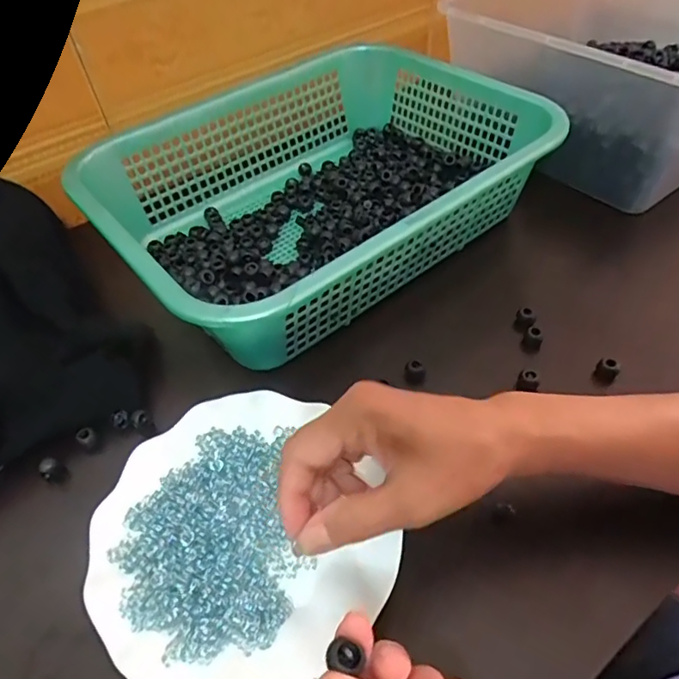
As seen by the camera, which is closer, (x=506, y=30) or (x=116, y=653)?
(x=116, y=653)

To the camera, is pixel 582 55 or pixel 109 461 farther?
pixel 582 55

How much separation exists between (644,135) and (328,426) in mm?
399

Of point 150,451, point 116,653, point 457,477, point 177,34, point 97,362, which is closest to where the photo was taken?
point 457,477

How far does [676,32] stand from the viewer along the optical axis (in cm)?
76.4

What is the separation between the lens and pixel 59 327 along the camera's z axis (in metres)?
0.405

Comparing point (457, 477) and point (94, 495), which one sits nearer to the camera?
point (457, 477)

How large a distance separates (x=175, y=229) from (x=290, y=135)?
171 mm

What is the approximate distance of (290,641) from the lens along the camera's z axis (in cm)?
29.1

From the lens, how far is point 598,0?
71.8cm

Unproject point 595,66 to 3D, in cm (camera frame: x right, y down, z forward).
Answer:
(21.6, -23.0, 44.7)

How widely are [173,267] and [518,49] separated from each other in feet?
1.274

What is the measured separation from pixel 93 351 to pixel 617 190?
0.508m

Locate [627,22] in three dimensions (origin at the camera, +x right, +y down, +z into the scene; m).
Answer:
(0.420, -0.462, 0.772)

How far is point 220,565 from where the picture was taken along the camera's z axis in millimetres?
315

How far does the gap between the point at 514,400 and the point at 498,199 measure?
248 mm

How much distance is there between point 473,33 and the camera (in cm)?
53.2

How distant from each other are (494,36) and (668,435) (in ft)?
1.374

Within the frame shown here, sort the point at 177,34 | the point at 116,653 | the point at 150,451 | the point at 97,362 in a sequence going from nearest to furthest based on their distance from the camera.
the point at 116,653 < the point at 150,451 < the point at 97,362 < the point at 177,34

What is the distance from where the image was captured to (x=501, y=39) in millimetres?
512

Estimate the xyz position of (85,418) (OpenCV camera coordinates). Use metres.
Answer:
(-0.190, 0.059, 0.397)

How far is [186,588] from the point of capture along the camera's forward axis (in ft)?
1.002

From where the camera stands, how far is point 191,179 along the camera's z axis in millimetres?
552
